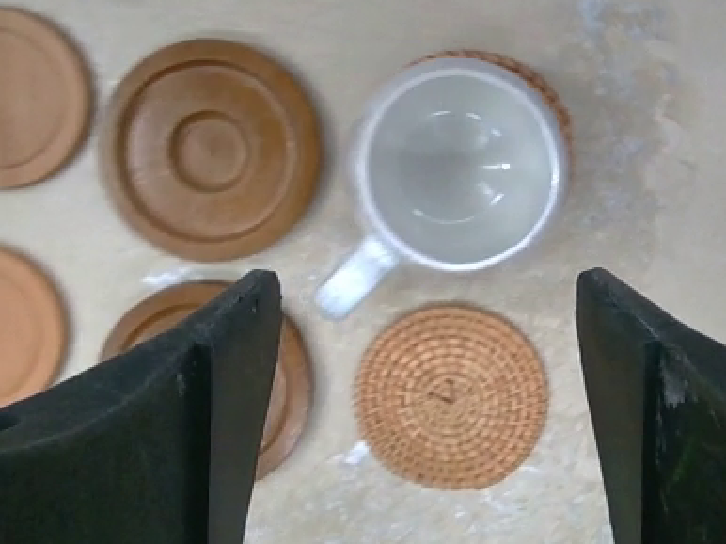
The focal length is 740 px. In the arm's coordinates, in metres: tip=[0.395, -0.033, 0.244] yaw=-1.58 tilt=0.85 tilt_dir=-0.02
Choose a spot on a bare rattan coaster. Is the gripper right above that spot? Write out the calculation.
Bare rattan coaster: at (452, 396)
Where the gripper would land: (426, 225)
Offset right in the image ~ 0.014 m
Offset up in the image ~ -0.092 m
Image right, in the arm's axes = (cos(yaw), sin(yaw)) = (cos(-1.58), sin(-1.58)) = (-0.009, -1.000)
Image up, in the arm's axes = (-sin(yaw), cos(yaw)) = (1.000, -0.009)
Move = offset right * image right + offset up * image up = 0.014 * (-0.009, -1.000) + (-0.092) * (1.000, -0.009) = (-0.092, -0.013) m
Target = tip + move = (0.395, -0.033) + (-0.092, -0.013) = (0.303, -0.046) m
Length of the move = sqrt((-0.092)**2 + (-0.013)**2) = 0.093 m
Lined up (within 0.02 m)? 0.093 >= 0.02, so no
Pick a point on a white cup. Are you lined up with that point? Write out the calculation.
White cup: at (461, 147)
Where the gripper would land: (426, 225)
Offset right in the image ~ 0.019 m
Offset up in the image ~ 0.035 m
Image right, in the arm's axes = (cos(yaw), sin(yaw)) = (cos(-1.58), sin(-1.58)) = (-0.009, -1.000)
Image up, in the arm's axes = (-sin(yaw), cos(yaw)) = (1.000, -0.009)
Move = offset right * image right + offset up * image up = 0.019 * (-0.009, -1.000) + 0.035 * (1.000, -0.009) = (0.035, -0.019) m
Target = tip + move = (0.395, -0.033) + (0.035, -0.019) = (0.430, -0.052) m
Length of the move = sqrt(0.035**2 + (-0.019)**2) = 0.040 m
Lined up (within 0.02 m)? 0.040 >= 0.02, so no
